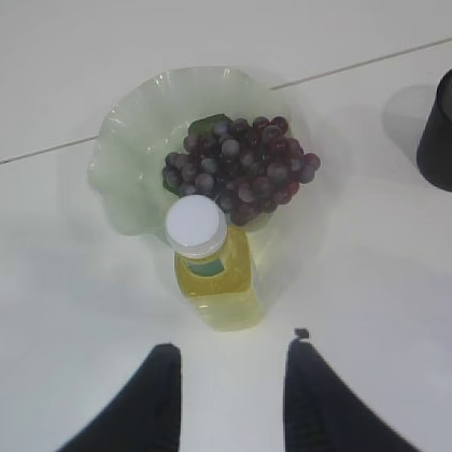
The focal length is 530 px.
What's the forward offset of the grapes @ (237, 168) from the fingertips along the tool axis?
40.9 cm more.

Please say distance from gripper finger tip until the oil bottle @ (212, 269).
Distance is 26.9 cm.

